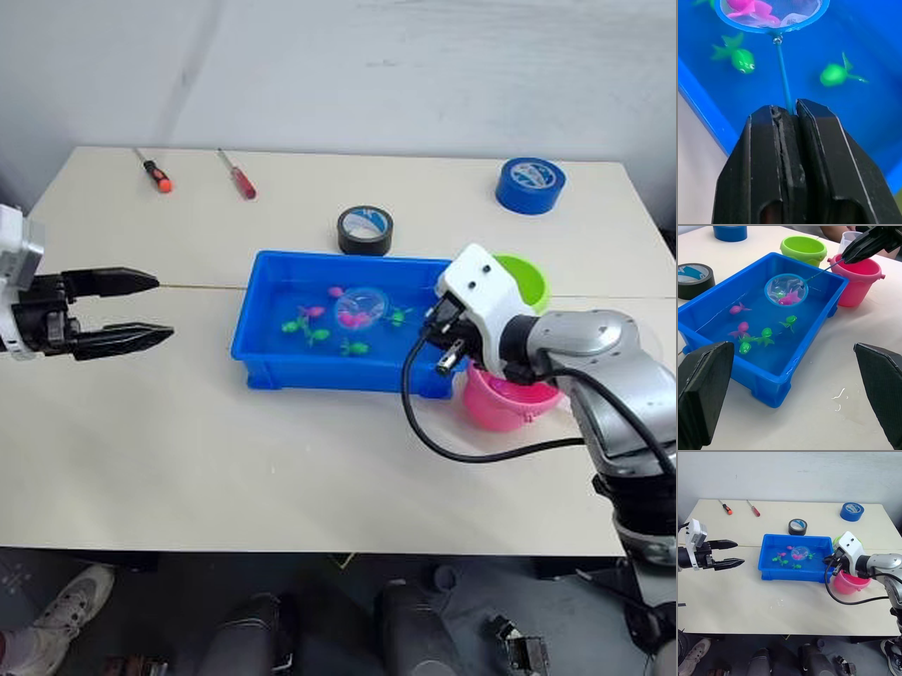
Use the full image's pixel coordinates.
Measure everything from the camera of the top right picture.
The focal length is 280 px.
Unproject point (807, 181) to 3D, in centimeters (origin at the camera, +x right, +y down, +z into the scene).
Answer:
(0.4, 1.6, 6.8)

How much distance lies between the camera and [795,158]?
6.7 centimetres

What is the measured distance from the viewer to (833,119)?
0.073 m

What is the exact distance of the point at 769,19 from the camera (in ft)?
0.598

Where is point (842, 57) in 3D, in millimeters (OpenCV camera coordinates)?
(50, -53, 273)

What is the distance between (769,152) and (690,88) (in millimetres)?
123

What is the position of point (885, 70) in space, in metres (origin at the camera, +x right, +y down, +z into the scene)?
(0.093, -0.041, 0.282)

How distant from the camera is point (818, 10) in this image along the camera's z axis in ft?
0.607

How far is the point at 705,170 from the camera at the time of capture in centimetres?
23.4

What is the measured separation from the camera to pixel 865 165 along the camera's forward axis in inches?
2.50

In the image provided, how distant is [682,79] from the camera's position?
171 mm

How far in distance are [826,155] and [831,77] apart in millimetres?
190

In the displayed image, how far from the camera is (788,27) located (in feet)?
0.595

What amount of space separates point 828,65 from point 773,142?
0.199 meters

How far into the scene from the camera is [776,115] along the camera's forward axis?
0.079 m
